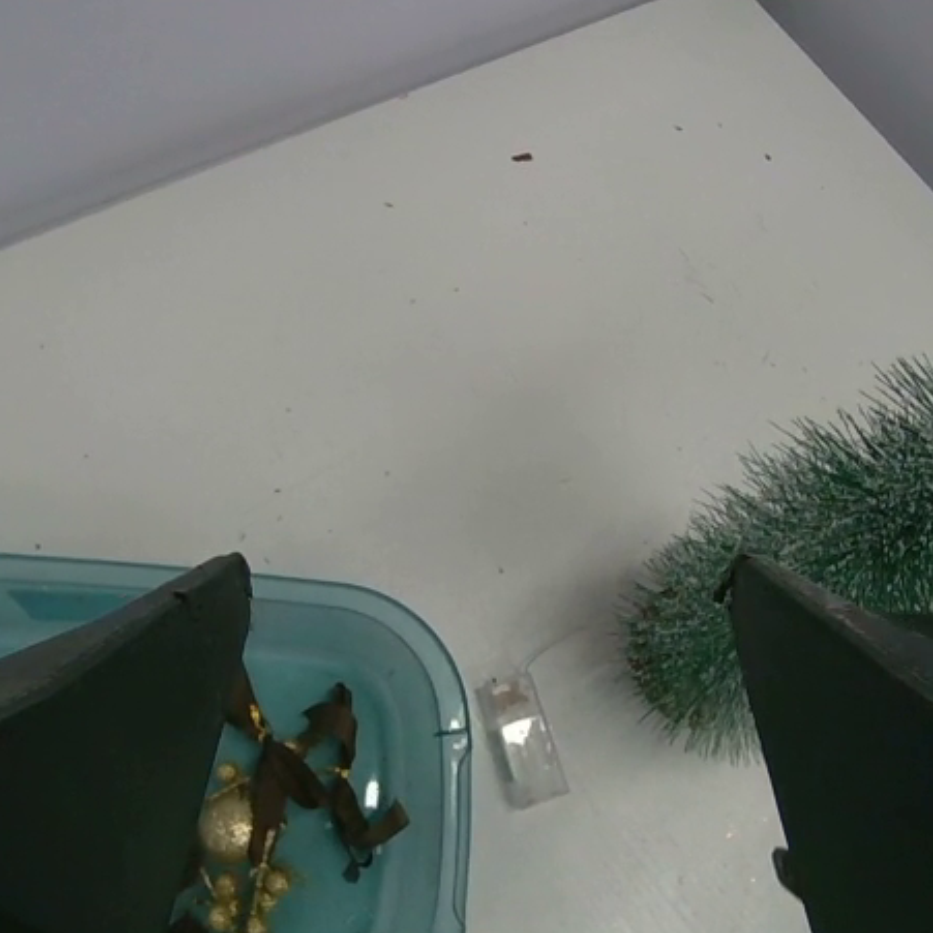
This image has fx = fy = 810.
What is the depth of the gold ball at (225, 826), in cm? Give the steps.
True size ≈ 3.4 cm
Edges: (225, 793), (225, 861)
Size in pixels = 861 - 793 = 68 px
Depth = focal length × true size / size in pixels = 810 × 3.4 / 68 = 40.5 cm
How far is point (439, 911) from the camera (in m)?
0.396
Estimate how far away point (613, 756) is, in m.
0.520
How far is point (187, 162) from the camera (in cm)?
61.7
